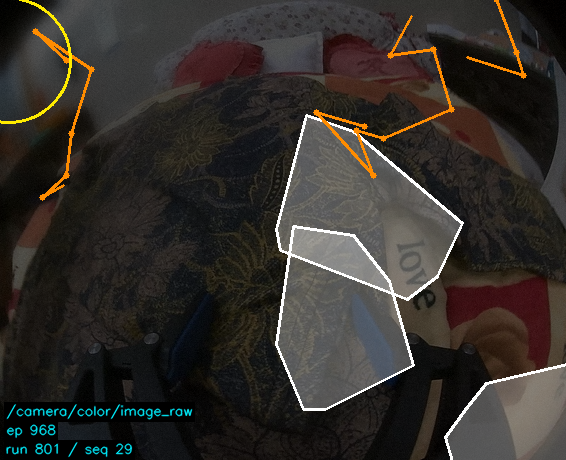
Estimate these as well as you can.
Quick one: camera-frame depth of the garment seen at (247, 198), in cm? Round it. 15 centimeters
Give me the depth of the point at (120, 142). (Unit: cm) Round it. 25 centimeters
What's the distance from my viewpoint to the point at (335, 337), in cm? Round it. 9 centimeters
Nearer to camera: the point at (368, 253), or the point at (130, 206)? the point at (368, 253)
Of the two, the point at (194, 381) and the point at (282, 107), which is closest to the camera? the point at (194, 381)
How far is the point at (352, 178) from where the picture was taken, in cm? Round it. 15 centimeters
